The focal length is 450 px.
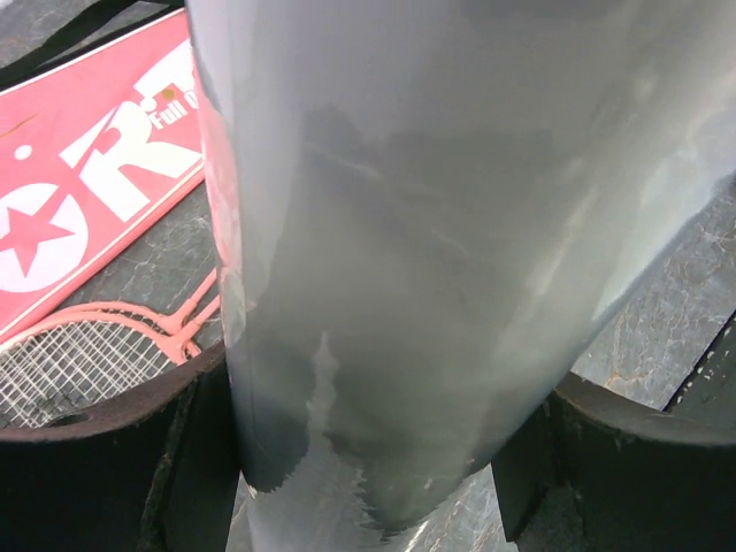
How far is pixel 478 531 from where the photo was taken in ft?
1.018

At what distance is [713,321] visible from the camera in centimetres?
34.8

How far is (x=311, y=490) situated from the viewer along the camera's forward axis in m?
0.096

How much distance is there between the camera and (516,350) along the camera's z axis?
0.066m

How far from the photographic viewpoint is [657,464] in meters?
0.058

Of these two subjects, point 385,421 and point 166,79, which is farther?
point 166,79

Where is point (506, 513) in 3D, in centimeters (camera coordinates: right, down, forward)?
(3.2, 5.7, 10.7)

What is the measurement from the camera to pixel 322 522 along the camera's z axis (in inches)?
4.06

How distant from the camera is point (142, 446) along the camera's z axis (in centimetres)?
7.0

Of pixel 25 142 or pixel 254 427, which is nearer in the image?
pixel 254 427

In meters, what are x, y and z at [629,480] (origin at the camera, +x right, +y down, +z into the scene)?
(0.036, 0.029, 0.063)

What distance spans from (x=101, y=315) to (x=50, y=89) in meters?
0.233

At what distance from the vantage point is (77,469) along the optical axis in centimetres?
5.5

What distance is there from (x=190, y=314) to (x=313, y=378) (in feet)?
1.021

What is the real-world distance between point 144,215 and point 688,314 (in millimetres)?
444

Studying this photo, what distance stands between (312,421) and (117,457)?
0.031m

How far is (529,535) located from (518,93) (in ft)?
0.299

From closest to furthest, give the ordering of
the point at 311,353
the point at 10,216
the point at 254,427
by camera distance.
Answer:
the point at 311,353 → the point at 254,427 → the point at 10,216

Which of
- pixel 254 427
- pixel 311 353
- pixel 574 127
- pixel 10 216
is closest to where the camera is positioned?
pixel 574 127

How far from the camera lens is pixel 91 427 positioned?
0.064 metres

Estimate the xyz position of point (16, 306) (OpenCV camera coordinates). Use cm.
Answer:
(-27.6, 2.2, 34.4)

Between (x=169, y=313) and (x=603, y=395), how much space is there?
344 millimetres

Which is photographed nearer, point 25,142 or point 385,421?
point 385,421
